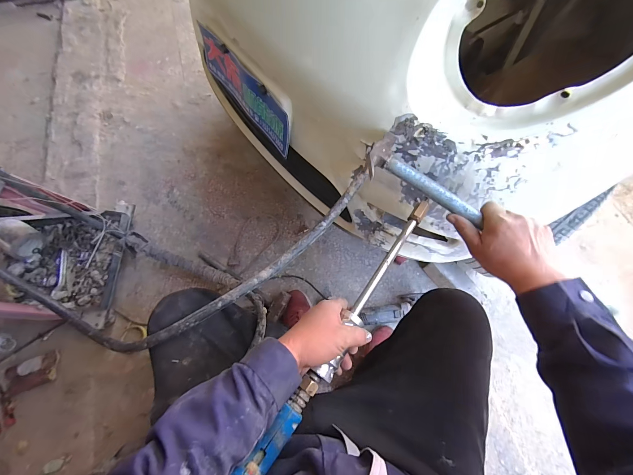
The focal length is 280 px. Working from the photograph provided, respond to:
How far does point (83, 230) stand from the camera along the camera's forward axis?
1.008 metres

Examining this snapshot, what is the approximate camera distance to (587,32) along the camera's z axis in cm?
75.1

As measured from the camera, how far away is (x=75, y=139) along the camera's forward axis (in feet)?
4.318

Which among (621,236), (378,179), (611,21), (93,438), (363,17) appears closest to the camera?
(363,17)

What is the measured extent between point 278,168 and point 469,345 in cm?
68.2

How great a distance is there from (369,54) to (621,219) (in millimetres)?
1651

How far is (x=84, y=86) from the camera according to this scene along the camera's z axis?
146.3cm

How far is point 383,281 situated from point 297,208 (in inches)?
17.92

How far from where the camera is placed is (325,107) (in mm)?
596

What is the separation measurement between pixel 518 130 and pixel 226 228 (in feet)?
3.266

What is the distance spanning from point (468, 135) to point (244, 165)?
1.015 m

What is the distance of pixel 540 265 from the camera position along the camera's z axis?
0.388 m

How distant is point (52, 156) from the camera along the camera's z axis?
1282 mm

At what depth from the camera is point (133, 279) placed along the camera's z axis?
104.9cm

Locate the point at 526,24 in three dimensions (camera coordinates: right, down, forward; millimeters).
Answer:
(496, -504, 668)

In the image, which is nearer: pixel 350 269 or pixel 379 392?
pixel 379 392

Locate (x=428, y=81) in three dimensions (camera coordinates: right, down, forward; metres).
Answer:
(0.178, -0.248, 0.450)

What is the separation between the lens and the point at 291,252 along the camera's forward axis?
54.2cm

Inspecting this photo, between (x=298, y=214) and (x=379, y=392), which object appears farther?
(x=298, y=214)

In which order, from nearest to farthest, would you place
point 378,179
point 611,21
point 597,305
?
point 597,305 → point 378,179 → point 611,21

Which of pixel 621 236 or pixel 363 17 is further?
pixel 621 236

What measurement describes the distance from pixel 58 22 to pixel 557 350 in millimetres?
2745

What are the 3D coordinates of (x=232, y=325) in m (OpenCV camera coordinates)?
(-0.172, 0.181, 0.582)
